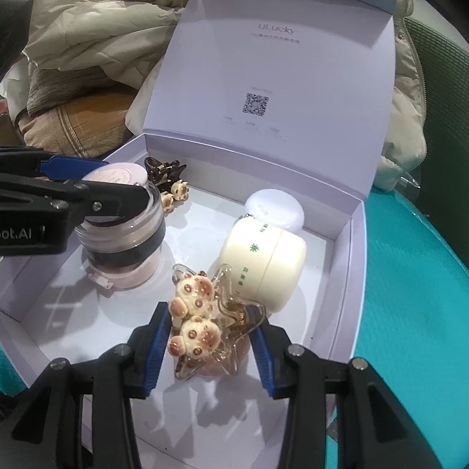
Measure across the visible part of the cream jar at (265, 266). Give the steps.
True size ≈ 4.6 cm
Edge pixels: (222, 247), (298, 281)
Size in the image = √((298 − 222)² + (281 − 247)²) = 83 px
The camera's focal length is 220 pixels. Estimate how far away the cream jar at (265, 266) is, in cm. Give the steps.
Depth = focal length × true size ÷ size in the image = 220 × 4.6 ÷ 83 = 12.2 cm
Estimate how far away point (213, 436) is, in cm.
10.2
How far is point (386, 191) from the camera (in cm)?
23.9
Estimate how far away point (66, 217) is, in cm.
6.7
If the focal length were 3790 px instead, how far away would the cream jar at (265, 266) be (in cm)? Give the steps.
Depth = focal length × true size ÷ size in the image = 3790 × 4.6 ÷ 83 = 210.0 cm
